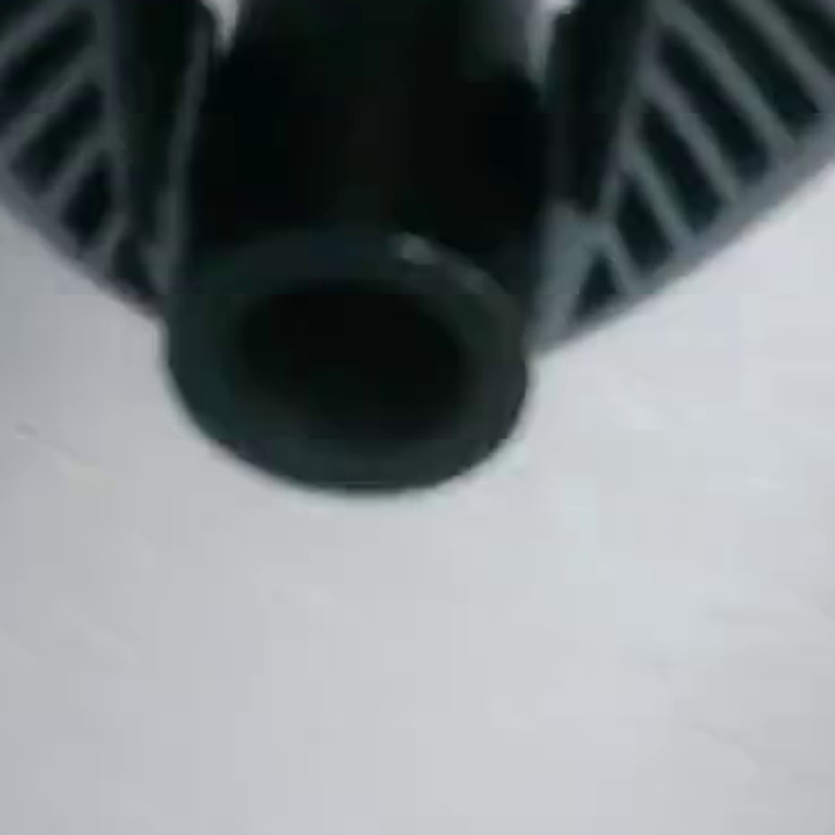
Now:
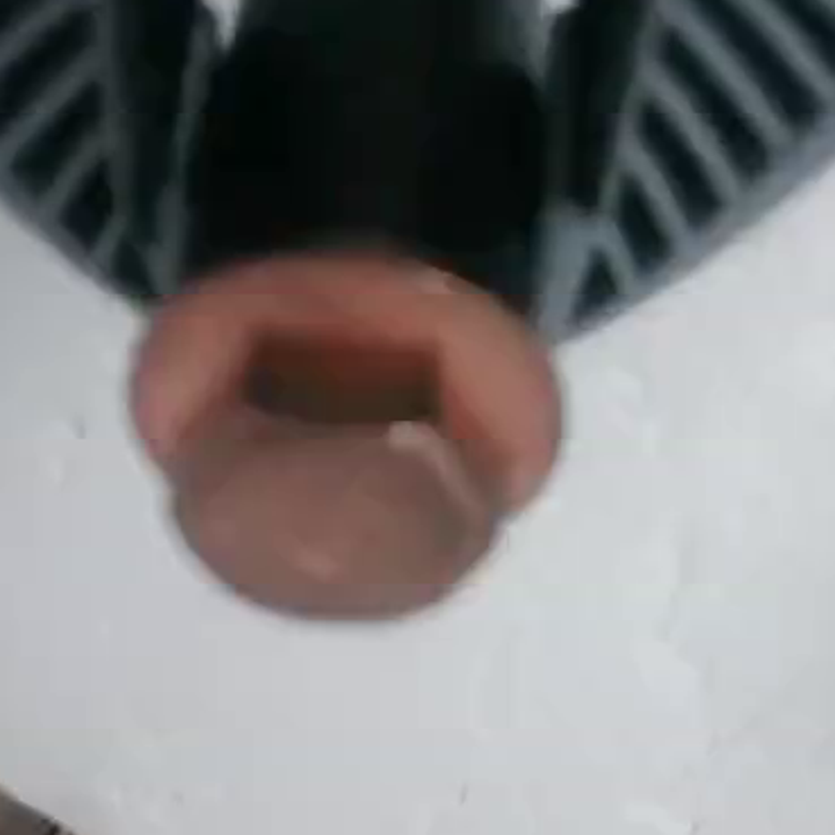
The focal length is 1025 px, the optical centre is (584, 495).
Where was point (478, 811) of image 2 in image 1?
[424, 619]
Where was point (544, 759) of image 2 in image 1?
[478, 556]
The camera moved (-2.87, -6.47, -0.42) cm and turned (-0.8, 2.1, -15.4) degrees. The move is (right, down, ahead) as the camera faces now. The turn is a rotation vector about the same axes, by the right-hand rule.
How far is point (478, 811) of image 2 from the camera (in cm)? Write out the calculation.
Match in image 1: (424, 619)
Lens distortion: small
Without the rotation = (424, 619) rotated by (0.8, -2.1, 15.4) degrees = (360, 553)
Parallax in y = 553 − 811 = -258 px
Pixels from centre = 553 − 495 = 58 px
Depth = (focal length × move down − pixels from centre × move ahead) / parallax = (1025 × (-6.47) − 58 × (-0.42)) / (-258) = (-6631.75 − (-24.36)) / (-258) = -6607.39 / (-258) = 25.6 cm
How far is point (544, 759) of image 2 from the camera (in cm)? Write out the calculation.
Match in image 1: (478, 556)
Lens distortion: small
Without the rotation = (478, 556) rotated by (0.8, -2.1, 15.4) degrees = (430, 507)
Parallax in y = 507 − 759 = -252 px
Pixels from centre = 507 − 495 = 12 px
Depth = (focal length × move down − pixels from centre × move ahead) / parallax = (1025 × (-6.47) − 12 × (-0.42)) / (-252) = (-6631.75 − (-5.04)) / (-252) = -6626.71 / (-252) = 26.3 cm
